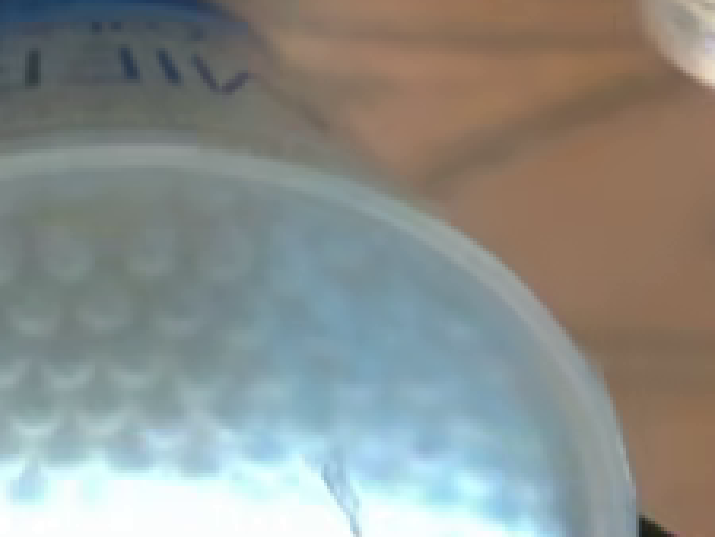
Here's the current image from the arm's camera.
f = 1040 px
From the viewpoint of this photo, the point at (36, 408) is 0.071m away.
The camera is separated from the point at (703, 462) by 0.311m.
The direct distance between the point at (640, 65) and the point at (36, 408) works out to 0.185m.
